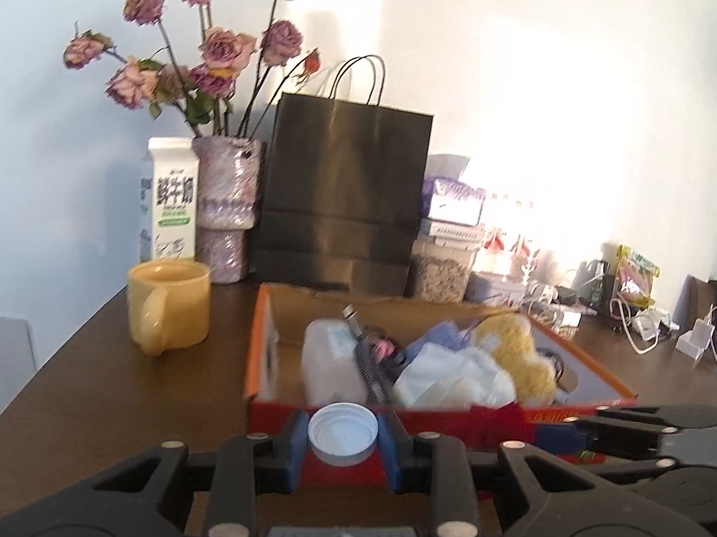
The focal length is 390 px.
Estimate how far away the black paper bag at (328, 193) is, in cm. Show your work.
True size: about 25.8 cm
Edges: (265, 185), (421, 206)
Size in pixels = sqrt((421 - 265)^2 + (206 - 185)^2) = 157 px
Depth = focal length * true size / size in pixels = 390 * 25.8 / 157 = 64.1 cm
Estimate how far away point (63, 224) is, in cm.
64.0
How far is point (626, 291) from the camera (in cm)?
84.8
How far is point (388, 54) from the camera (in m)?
0.619
